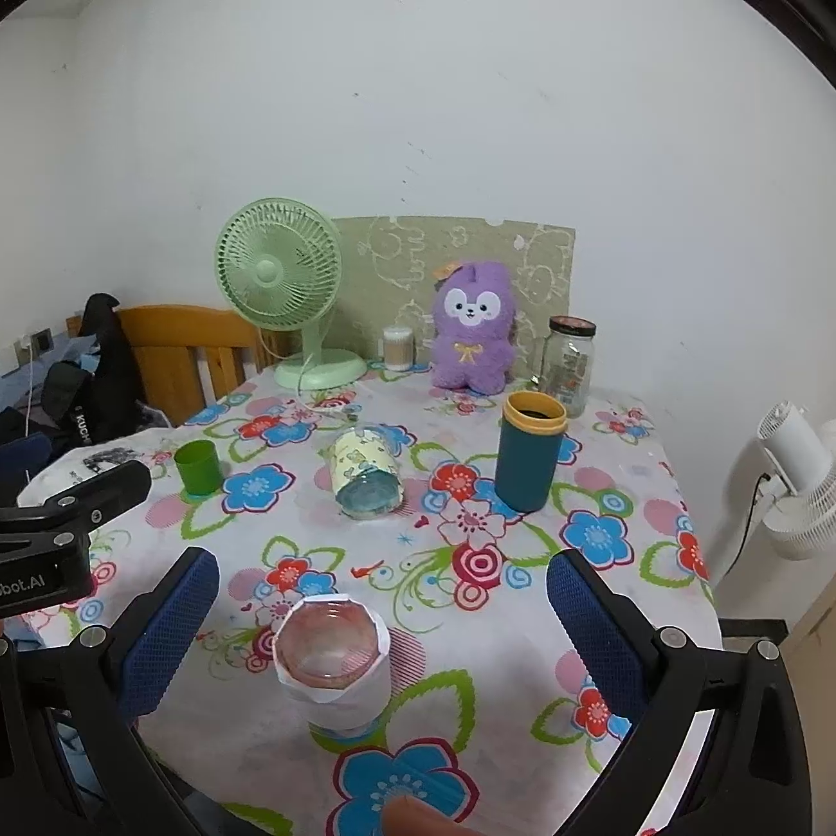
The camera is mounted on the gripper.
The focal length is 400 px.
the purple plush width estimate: 12.3 centimeters.
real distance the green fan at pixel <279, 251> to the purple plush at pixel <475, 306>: 31.5 centimeters.
